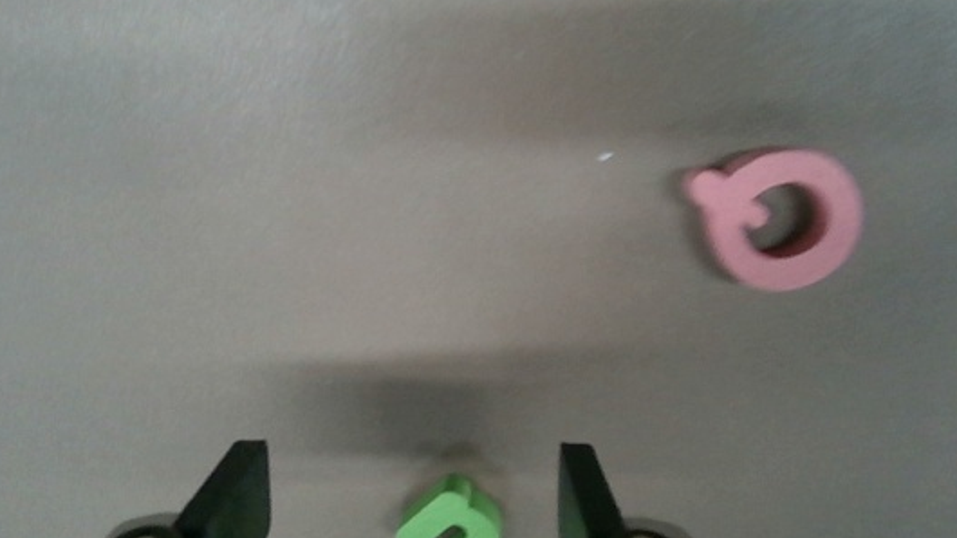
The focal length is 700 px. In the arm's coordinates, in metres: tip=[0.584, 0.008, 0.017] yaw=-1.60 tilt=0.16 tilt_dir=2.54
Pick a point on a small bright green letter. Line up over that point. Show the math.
Small bright green letter: pixel (450, 520)
Where the gripper would land: (425, 444)
Gap right in the picture ~ 0.007 m
Gap up in the picture ~ -0.019 m
Picture right, in the arm's axes = (cos(yaw), sin(yaw)) = (cos(-1.60), sin(-1.60)) = (-0.029, -1.000)
Picture up, in the arm's axes = (-sin(yaw), cos(yaw)) = (1.000, -0.029)
Move = gap right * picture right + gap up * picture up = 0.007 * (-0.029, -1.000) + (-0.019) * (1.000, -0.029) = (-0.019, -0.006) m
New position = tip + move = (0.584, 0.008) + (-0.019, -0.006) = (0.565, 0.002) m
Length of the move = sqrt((-0.019)**2 + (-0.006)**2) = 0.01992 m
Lined up to begin with (within 0.02 m)? 0.01992 < 0.02, so yes
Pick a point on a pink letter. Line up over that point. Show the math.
Pink letter: pixel (779, 217)
Where the gripper would land: (425, 444)
Gap right in the picture ~ 0.085 m
Gap up in the picture ~ 0.063 m
Picture right, in the arm's axes = (cos(yaw), sin(yaw)) = (cos(-1.60), sin(-1.60)) = (-0.029, -1.000)
Picture up, in the arm's axes = (-sin(yaw), cos(yaw)) = (1.000, -0.029)
Move = gap right * picture right + gap up * picture up = 0.085 * (-0.029, -1.000) + 0.063 * (1.000, -0.029) = (0.061, -0.087) m
New position = tip + move = (0.584, 0.008) + (0.061, -0.087) = (0.645, -0.079) m
Length of the move = sqrt(0.061**2 + (-0.087)**2) = 0.106 m
Lined up to begin with (within 0.02 m)? 0.106 >= 0.02, so no
